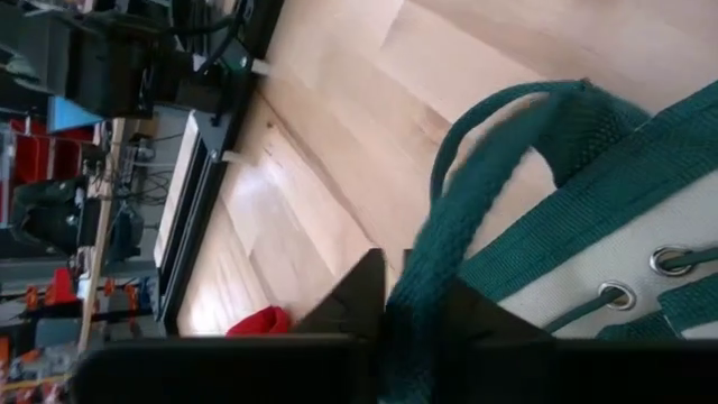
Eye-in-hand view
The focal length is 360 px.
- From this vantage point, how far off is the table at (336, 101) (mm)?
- 279 millimetres.
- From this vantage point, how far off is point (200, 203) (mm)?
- 453 millimetres.
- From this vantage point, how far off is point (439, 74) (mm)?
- 208 millimetres.
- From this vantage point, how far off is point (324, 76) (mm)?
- 293 millimetres.
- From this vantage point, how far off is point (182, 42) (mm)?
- 416 millimetres.
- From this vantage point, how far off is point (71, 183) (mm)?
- 2786 millimetres.
